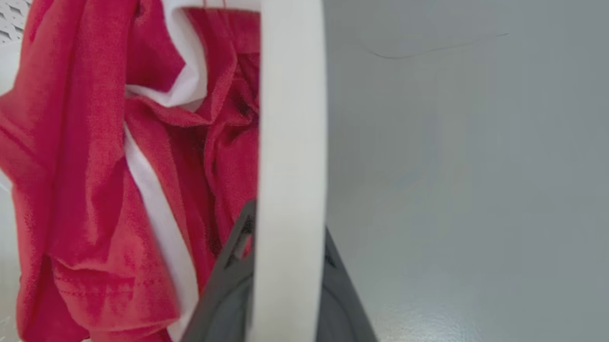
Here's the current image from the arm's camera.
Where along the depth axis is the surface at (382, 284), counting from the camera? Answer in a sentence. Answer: The distance between the lens and the surface at (382, 284) is 215 mm.
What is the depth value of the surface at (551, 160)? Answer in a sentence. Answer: The surface at (551, 160) appears at a camera distance of 198 mm.
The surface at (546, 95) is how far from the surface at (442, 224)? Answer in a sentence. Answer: The distance separating the surface at (442, 224) and the surface at (546, 95) is roughly 82 mm.
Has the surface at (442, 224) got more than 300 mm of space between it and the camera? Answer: No.
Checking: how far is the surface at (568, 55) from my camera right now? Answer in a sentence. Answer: From the viewpoint of this photo, the surface at (568, 55) is 193 mm away.
